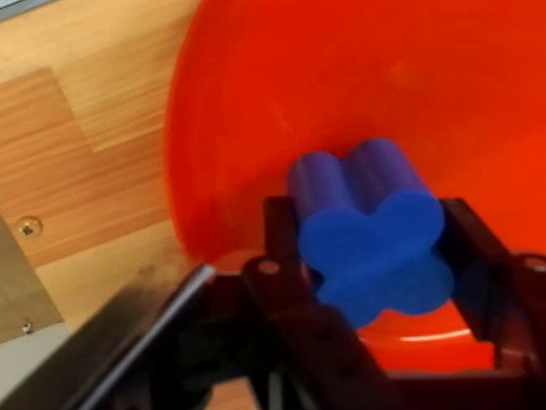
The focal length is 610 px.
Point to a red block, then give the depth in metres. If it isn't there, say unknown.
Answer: unknown
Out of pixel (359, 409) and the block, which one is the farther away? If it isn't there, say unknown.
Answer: block
